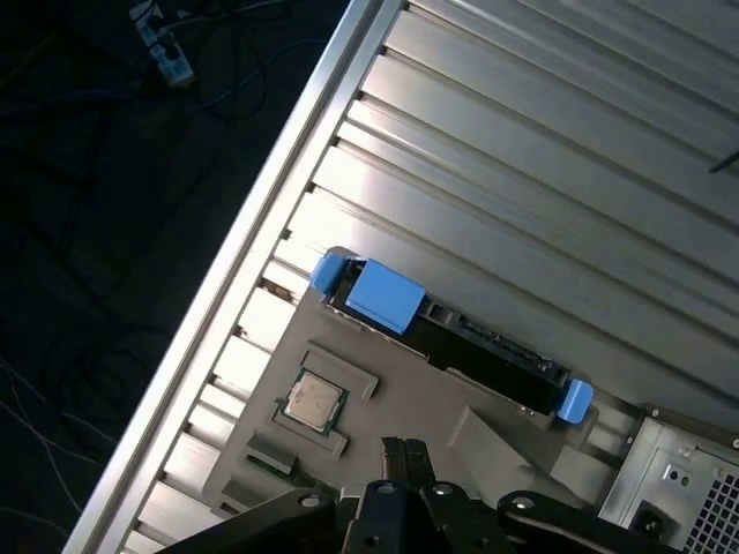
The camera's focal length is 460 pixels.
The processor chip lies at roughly 32 centimetres from the camera.
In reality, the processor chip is 4 centimetres wide.
